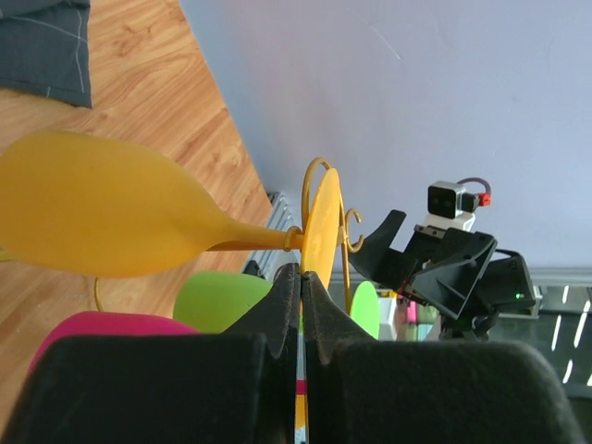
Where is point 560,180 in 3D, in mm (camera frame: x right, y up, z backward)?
(491, 84, -678)

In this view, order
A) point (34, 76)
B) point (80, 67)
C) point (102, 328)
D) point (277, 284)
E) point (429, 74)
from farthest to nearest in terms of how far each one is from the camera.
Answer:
point (429, 74)
point (80, 67)
point (34, 76)
point (102, 328)
point (277, 284)

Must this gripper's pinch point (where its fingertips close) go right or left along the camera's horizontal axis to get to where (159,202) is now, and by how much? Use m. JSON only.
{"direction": "left", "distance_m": 0.068}

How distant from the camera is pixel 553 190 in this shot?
696 mm

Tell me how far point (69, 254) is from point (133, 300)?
1.138 feet

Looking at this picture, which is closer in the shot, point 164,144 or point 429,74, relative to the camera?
point 164,144

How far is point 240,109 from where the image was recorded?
776 millimetres

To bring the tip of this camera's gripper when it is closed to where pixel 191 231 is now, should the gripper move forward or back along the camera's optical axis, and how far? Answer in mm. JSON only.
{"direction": "forward", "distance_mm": 28}

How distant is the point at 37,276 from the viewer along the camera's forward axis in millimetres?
377

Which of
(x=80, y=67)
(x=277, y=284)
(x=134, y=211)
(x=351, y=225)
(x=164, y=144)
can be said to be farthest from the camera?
(x=351, y=225)

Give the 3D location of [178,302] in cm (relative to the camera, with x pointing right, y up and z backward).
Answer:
(-11.0, -6.9, -31.9)

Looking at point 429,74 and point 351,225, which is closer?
point 429,74

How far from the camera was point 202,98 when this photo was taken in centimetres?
64.1

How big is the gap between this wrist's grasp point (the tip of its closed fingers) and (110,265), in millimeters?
95

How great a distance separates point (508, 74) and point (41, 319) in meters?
0.734

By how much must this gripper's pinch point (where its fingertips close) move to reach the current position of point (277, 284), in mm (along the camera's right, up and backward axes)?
(-7, 0, 34)

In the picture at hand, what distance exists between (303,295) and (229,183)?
62.3cm

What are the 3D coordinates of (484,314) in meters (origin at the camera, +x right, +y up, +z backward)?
(0.246, -0.120, -0.484)

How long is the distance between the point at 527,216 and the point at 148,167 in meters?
0.796

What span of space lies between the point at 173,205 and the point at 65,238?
2.05 inches

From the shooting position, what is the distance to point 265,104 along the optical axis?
75.2 centimetres

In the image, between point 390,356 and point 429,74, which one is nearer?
point 390,356

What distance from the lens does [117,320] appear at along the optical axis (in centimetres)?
22.8

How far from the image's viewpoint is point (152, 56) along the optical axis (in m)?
0.537

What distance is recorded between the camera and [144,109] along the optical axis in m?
0.519

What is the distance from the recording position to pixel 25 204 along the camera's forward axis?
0.547 ft

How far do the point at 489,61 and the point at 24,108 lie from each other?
645mm
